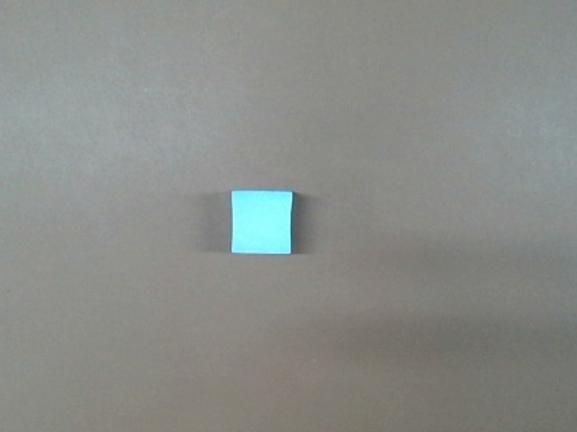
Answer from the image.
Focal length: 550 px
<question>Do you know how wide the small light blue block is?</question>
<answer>about 5.8 cm</answer>
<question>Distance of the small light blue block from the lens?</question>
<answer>about 53.4 cm</answer>
